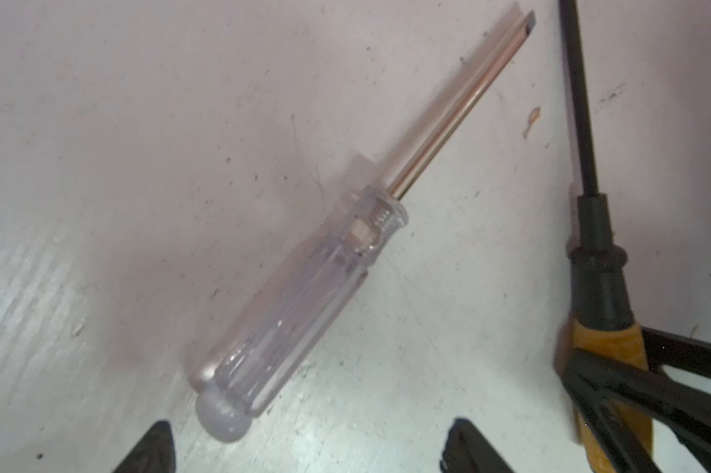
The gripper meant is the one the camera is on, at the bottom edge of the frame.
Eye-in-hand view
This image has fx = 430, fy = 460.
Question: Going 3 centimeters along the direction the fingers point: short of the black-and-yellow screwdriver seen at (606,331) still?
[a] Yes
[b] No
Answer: a

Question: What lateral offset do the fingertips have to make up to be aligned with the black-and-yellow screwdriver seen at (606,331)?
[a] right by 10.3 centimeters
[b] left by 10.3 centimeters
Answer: a

